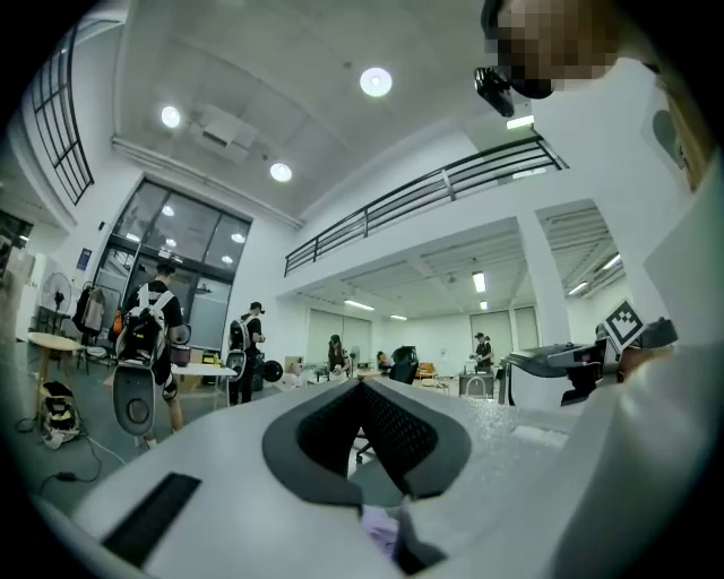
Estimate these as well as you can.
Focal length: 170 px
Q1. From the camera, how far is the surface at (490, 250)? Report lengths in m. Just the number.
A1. 2.553

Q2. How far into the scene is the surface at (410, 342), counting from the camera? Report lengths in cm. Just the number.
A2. 709.0

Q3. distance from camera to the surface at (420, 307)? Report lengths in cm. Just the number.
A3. 598.3

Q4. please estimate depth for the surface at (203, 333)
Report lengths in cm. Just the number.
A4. 340.5

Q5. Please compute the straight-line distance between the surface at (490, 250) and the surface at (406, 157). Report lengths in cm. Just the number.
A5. 259.5

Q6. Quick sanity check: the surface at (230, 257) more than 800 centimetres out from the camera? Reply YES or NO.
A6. NO

